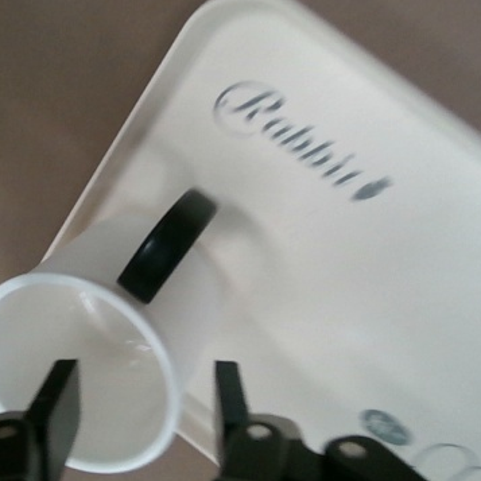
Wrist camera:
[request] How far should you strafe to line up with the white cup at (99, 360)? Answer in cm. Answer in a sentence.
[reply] Compared with the fingertips, the white cup at (99, 360) sits off to the side by 3 centimetres to the left.
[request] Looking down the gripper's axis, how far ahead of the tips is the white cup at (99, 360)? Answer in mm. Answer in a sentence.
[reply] In the pointing direction, the distance still to close between the jaws and the white cup at (99, 360) is 107 millimetres.
